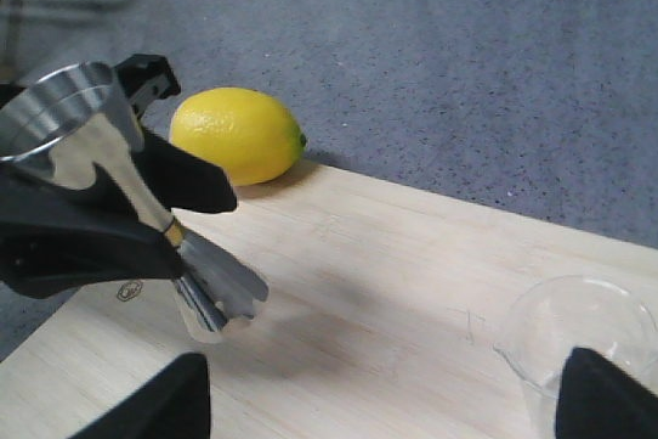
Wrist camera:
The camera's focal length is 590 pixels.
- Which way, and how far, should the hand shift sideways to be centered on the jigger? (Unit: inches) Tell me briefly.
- Maybe 4.2 inches left.
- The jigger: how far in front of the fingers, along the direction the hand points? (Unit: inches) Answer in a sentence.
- That'd be 4.4 inches.
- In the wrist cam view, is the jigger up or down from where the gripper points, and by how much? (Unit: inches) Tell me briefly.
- Estimate: 1.6 inches up.
